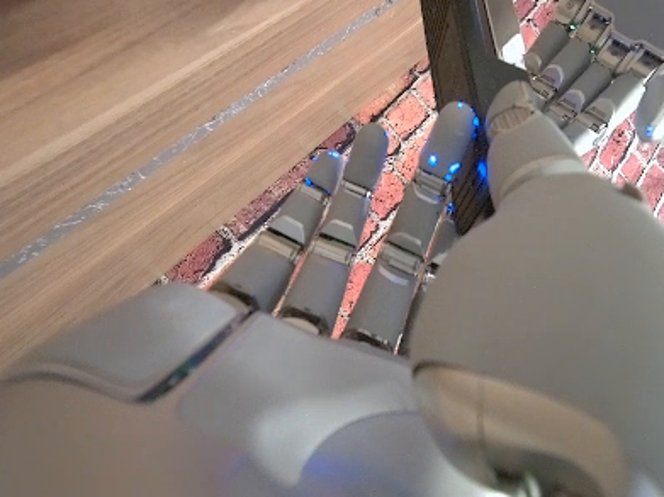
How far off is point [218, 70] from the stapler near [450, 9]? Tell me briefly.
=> Best guess: 208 millimeters.
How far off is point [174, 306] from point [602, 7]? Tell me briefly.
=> Best guess: 272 millimeters.
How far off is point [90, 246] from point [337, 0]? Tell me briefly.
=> Best guess: 293 millimeters.
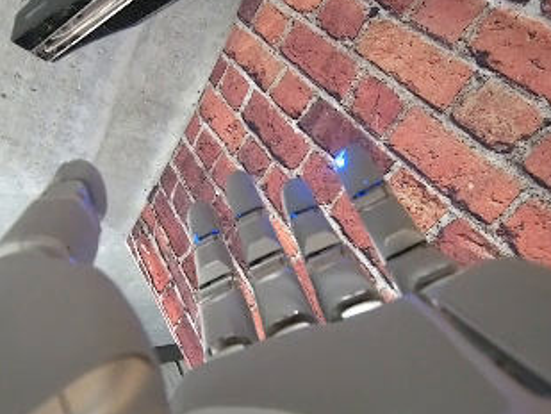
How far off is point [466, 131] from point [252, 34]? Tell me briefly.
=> Best guess: 467 millimeters.
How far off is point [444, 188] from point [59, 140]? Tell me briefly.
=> Best guess: 778 millimeters.
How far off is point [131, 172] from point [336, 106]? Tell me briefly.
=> Best guess: 584 millimeters.
